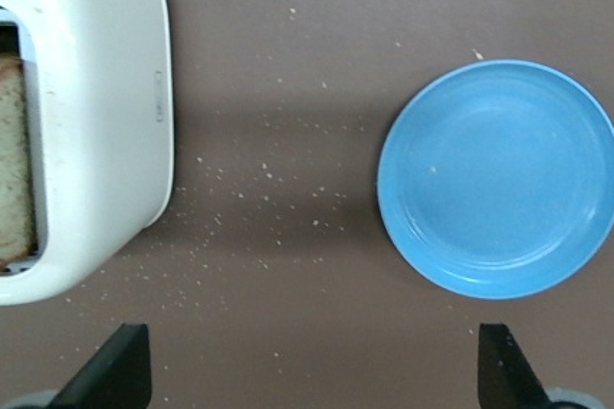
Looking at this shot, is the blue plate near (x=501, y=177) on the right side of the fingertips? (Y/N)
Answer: Y
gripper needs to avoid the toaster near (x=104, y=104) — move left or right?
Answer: right
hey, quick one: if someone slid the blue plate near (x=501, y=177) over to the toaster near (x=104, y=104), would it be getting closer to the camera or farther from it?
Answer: closer
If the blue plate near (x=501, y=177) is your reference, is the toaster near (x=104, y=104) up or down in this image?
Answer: up
